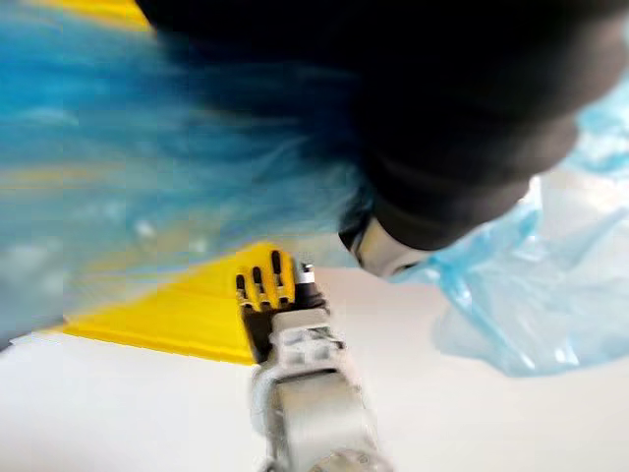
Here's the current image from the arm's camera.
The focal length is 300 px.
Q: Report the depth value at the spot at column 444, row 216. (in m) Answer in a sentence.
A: The depth of the spot at column 444, row 216 is 0.07 metres.
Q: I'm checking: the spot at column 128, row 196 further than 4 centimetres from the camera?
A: yes
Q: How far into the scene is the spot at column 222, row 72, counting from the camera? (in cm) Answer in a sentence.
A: The camera sees the spot at column 222, row 72 at a depth of 7 centimetres.
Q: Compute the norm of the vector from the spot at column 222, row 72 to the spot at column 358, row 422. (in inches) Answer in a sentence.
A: The vector from the spot at column 222, row 72 to the spot at column 358, row 422 has a length of 8 inches.
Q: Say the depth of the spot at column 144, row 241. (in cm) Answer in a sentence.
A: The depth of the spot at column 144, row 241 is 12 centimetres.
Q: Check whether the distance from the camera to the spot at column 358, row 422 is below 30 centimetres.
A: yes
